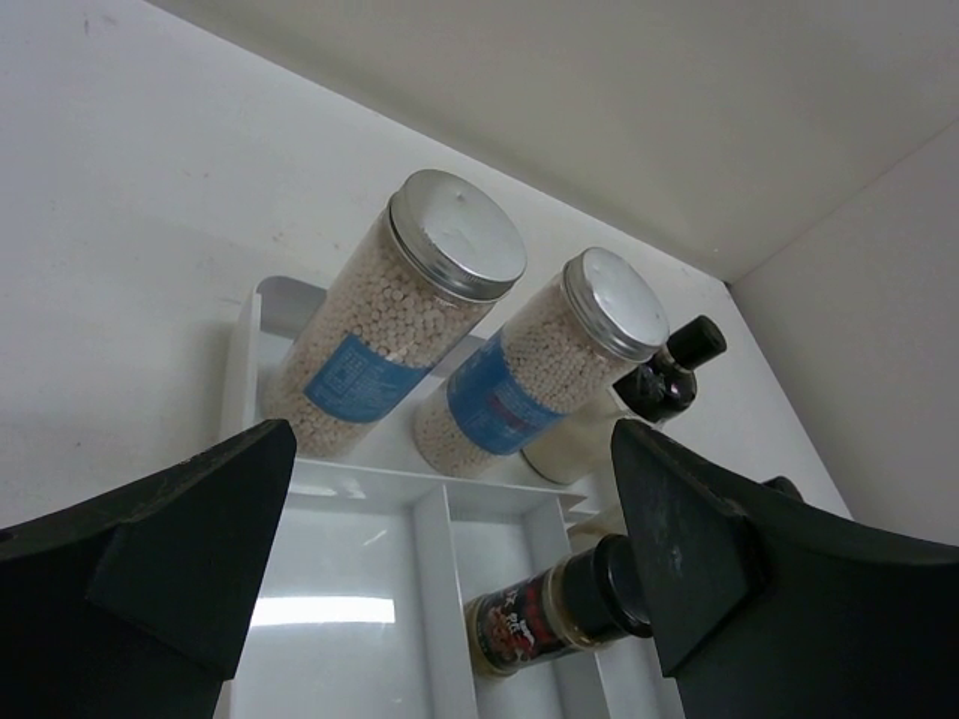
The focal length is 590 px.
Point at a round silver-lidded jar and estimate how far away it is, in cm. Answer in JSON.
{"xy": [441, 255], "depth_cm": 20.6}
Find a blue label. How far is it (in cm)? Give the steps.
Location: (490, 408)
Edge pixels: (464, 362), (527, 442)
Span in the image = sqrt((527 - 464)^2 + (442 - 362)^2) = 102 px
True span ≈ 5.5 cm
Depth = focal length * true span / span in the image = 590 * 5.5 / 102 = 31.8 cm
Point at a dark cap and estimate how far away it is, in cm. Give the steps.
Location: (697, 343)
Edge pixels: (673, 359), (718, 329)
Span in the image = sqrt((718 - 673)^2 + (359 - 329)^2) = 54 px
True span ≈ 2.9 cm
Depth = focal length * true span / span in the image = 590 * 2.9 / 54 = 31.7 cm
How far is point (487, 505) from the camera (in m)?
0.331
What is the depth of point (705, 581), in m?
0.090
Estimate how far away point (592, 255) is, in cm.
27.3
